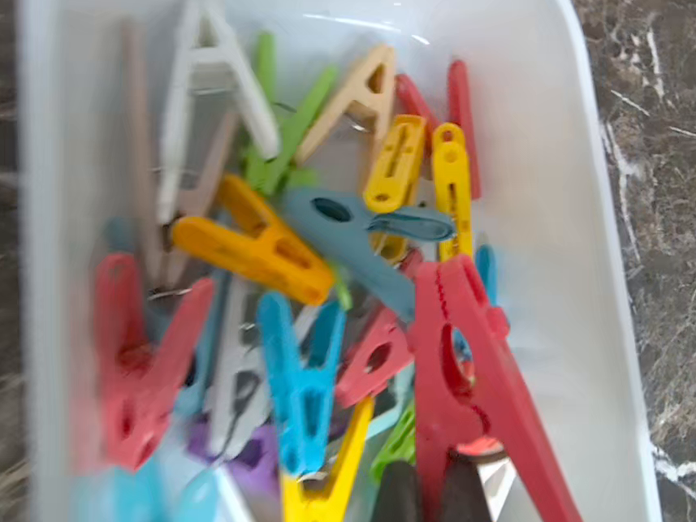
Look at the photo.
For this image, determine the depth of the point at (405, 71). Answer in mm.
223
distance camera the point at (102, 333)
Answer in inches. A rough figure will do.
6
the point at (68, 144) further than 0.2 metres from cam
no
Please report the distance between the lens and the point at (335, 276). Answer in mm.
186
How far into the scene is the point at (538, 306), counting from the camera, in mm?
208
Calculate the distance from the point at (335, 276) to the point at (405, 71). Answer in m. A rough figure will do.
0.09
